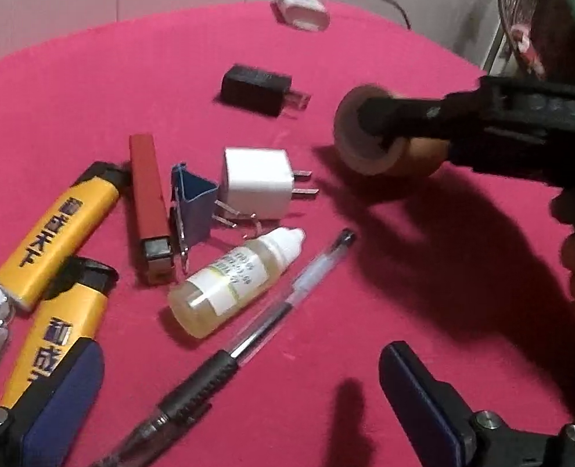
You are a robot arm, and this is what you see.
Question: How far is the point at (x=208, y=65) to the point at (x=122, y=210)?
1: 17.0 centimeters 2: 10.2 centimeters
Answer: 1

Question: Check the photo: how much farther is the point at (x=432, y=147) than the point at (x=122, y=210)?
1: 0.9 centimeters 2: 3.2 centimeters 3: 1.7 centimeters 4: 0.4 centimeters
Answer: 2

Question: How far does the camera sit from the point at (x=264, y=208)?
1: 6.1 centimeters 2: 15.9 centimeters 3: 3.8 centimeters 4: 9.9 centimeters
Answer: 2

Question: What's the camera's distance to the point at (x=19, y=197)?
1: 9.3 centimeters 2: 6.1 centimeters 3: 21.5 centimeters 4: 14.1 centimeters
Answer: 4

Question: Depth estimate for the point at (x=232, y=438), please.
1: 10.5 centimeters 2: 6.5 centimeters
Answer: 1

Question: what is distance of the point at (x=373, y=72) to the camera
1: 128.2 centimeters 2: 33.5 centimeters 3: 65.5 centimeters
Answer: 2

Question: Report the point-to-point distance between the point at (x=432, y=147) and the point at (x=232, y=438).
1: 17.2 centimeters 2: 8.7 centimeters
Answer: 1

